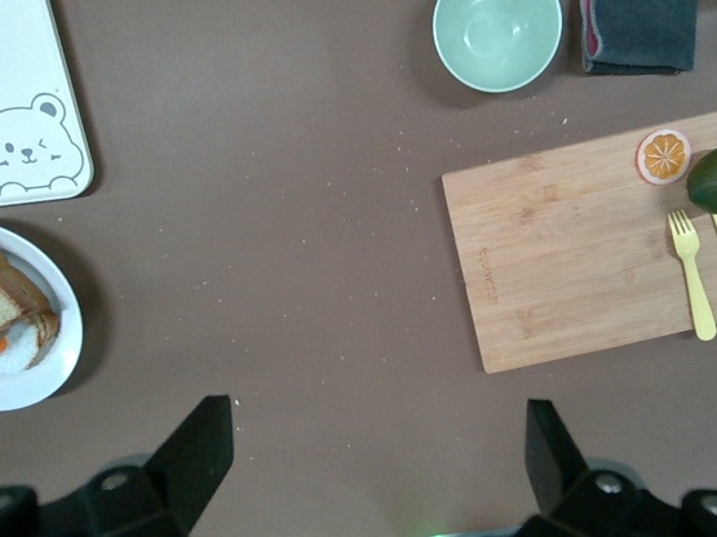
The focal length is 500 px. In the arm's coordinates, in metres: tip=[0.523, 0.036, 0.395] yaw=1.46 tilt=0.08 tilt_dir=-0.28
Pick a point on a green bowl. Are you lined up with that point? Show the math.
Green bowl: pixel (498, 14)
Spot straight below the gripper: (407, 215)
Gap right in the picture ~ 0.093 m
Gap up in the picture ~ 0.205 m
Picture right, in the arm's axes = (cos(yaw), sin(yaw)) = (cos(1.46), sin(1.46)) = (0.111, 0.994)
Picture up, in the arm's axes = (-sin(yaw), cos(yaw)) = (-0.994, 0.111)
Move = gap right * picture right + gap up * picture up = 0.093 * (0.111, 0.994) + 0.205 * (-0.994, 0.111) = (-0.193, 0.115) m
Goal = tip + move = (0.523, 0.036) + (-0.193, 0.115) = (0.330, 0.151) m
Distance to move = sqrt((-0.193)**2 + 0.115**2) = 0.225 m
Lined up (within 0.02 m)? 0.225 >= 0.02, so no
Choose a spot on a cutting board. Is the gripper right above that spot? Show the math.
Cutting board: pixel (572, 271)
Spot straight below the gripper: (407, 215)
Gap right in the picture ~ 0.182 m
Gap up in the picture ~ -0.063 m
Picture right, in the arm's axes = (cos(yaw), sin(yaw)) = (cos(1.46), sin(1.46)) = (0.111, 0.994)
Picture up, in the arm's axes = (-sin(yaw), cos(yaw)) = (-0.994, 0.111)
Move = gap right * picture right + gap up * picture up = 0.182 * (0.111, 0.994) + (-0.063) * (-0.994, 0.111) = (0.083, 0.174) m
Goal = tip + move = (0.523, 0.036) + (0.083, 0.174) = (0.606, 0.210) m
Distance to move = sqrt(0.083**2 + 0.174**2) = 0.193 m
Lined up (within 0.02 m)? 0.193 >= 0.02, so no
